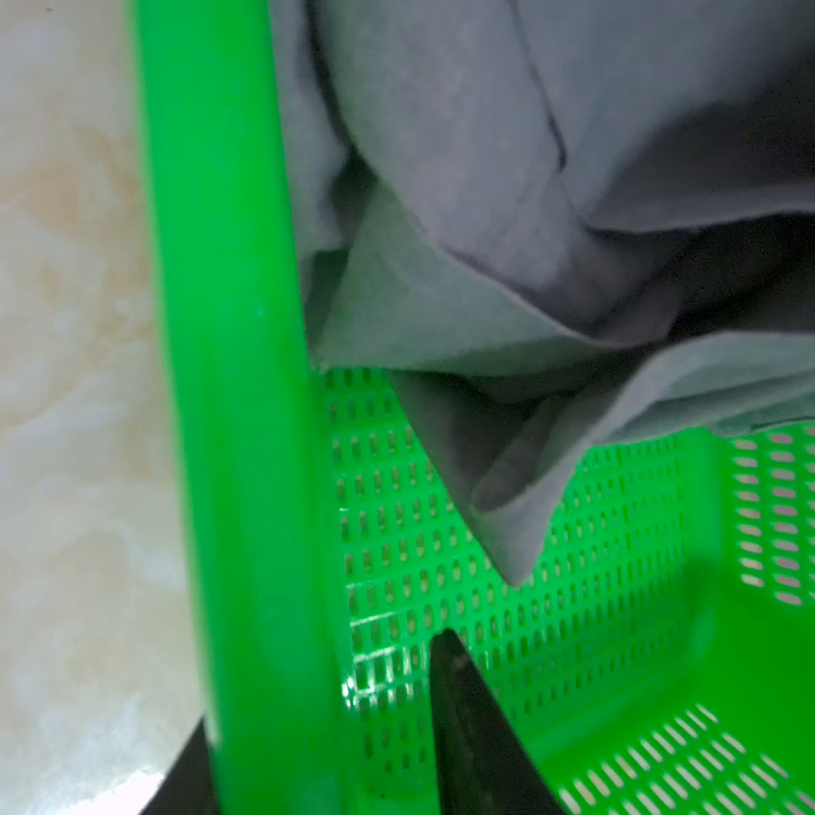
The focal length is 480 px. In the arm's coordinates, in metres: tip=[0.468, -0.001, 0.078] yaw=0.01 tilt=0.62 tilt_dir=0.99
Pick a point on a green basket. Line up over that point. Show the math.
Green basket: at (765, 639)
Spot straight below the gripper: (268, 561)
Gap right in the image: about 0.185 m
Gap up in the image: about -0.038 m
Image right, in the arm's axes = (cos(yaw), sin(yaw)) = (cos(0.01), sin(0.01)) = (1.000, 0.010)
Image up, in the arm's axes = (-sin(yaw), cos(yaw)) = (-0.010, 1.000)
Move = gap right * image right + gap up * image up = 0.185 * (1.000, 0.010) + (-0.038) * (-0.010, 1.000) = (0.185, -0.036) m
Target = tip + move = (0.468, -0.001) + (0.185, -0.036) = (0.653, -0.037) m
Distance to move = sqrt(0.185^2 + (-0.036)^2) = 0.188 m
Lined up to begin with (within 0.02 m)? 0.188 >= 0.02, so no
